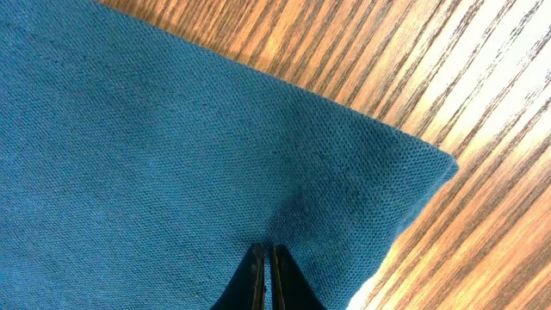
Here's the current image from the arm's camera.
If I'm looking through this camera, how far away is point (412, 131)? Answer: Approx. 93 millimetres.
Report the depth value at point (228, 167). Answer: Approx. 94 millimetres.
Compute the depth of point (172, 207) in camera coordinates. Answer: Approx. 99 millimetres.
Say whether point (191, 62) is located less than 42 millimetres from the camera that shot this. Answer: No.
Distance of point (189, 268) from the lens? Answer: Approx. 103 millimetres.
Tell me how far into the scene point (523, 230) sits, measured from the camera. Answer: Approx. 99 millimetres.
